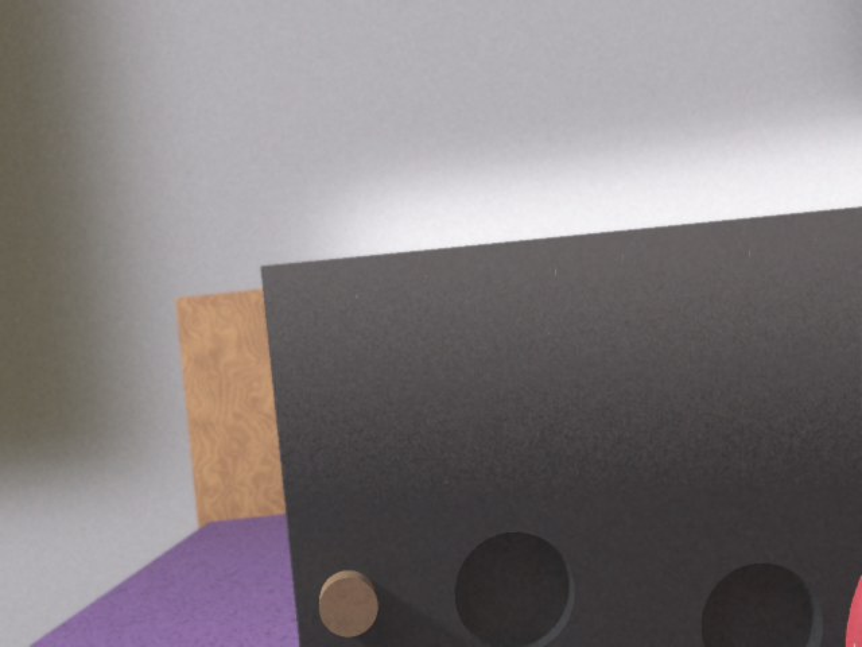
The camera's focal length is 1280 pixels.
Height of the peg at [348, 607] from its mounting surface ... 1.2 centimetres
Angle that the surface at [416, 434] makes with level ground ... 90°
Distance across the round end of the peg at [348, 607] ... 1.5 centimetres
